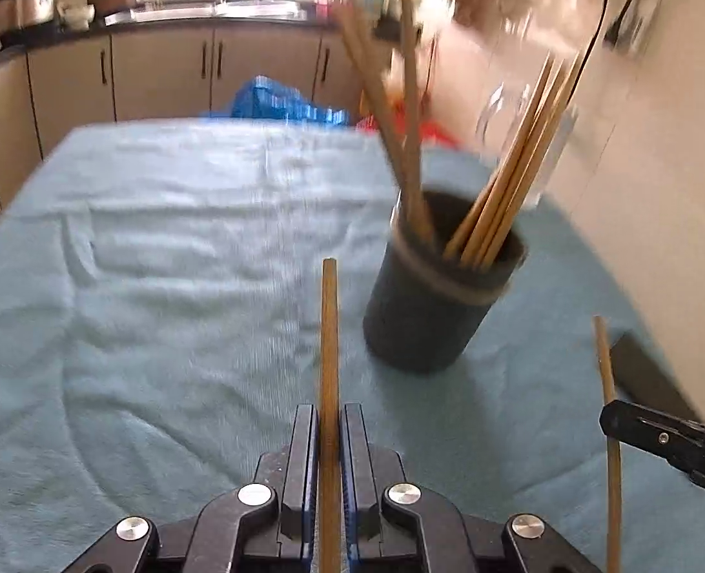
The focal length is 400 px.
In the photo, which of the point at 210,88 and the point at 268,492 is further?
the point at 210,88

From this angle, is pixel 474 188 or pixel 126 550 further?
pixel 474 188

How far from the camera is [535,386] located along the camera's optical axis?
0.911 ft

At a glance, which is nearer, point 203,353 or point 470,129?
point 203,353

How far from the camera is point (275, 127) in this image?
1.684 ft

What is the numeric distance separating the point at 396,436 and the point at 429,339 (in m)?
0.06

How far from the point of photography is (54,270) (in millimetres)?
253

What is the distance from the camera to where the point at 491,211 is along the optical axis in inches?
9.22

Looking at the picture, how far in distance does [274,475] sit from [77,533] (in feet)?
0.50

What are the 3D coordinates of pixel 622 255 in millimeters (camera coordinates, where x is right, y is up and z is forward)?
(447, 58, 547)

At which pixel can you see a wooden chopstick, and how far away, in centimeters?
[330, 348], 14.0 centimeters

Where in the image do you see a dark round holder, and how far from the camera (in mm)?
(439,303), 217 mm

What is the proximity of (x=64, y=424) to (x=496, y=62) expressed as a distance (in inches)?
41.80

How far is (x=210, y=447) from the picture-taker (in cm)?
19.4

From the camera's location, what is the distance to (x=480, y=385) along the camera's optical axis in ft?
0.88

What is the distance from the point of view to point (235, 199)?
36.7 centimetres

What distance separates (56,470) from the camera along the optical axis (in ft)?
0.51

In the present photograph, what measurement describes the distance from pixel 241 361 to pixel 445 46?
1.21 metres

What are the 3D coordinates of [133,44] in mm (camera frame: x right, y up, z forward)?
(-725, 849, 1020)
